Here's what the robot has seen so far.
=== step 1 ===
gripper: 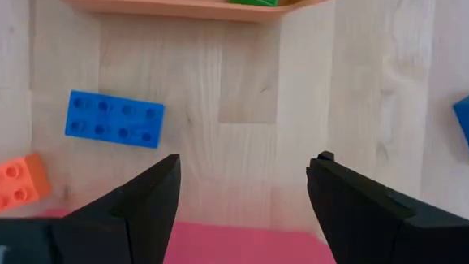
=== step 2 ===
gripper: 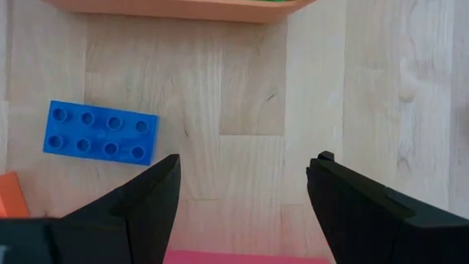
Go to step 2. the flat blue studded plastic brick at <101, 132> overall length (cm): 6
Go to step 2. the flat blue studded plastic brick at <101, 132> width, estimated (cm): 3
